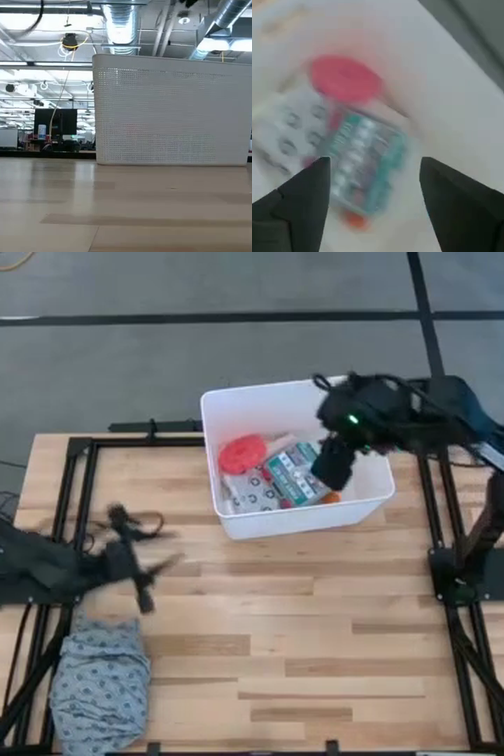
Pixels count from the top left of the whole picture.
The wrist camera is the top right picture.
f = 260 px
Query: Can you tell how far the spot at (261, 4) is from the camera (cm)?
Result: That's 53.4 cm.
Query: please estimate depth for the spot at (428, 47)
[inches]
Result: Estimated at 14.4 in.
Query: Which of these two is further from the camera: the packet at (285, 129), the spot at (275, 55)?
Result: Looks like the packet at (285, 129).
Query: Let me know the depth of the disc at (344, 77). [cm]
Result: About 45.5 cm.
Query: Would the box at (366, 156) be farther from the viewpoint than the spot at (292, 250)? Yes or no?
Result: Yes.
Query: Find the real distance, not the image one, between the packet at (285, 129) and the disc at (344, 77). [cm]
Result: Roughly 14.2 cm.
